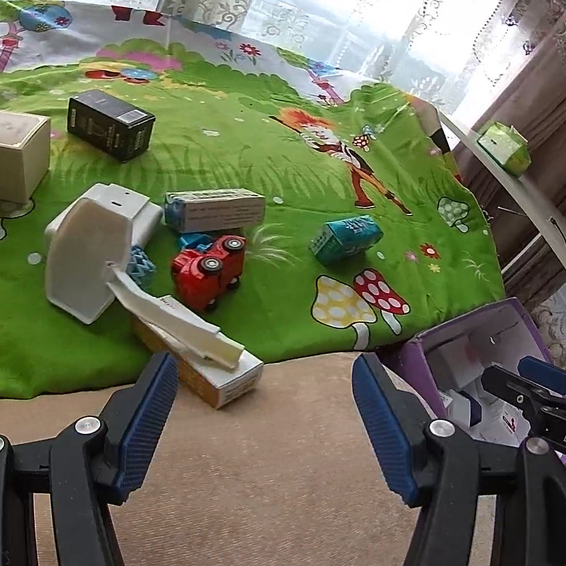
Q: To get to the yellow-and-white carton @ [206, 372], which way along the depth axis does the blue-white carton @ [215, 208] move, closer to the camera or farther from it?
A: closer
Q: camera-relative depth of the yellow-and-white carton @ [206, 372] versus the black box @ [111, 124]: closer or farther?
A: closer
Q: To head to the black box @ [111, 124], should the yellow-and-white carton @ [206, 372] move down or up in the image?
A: up
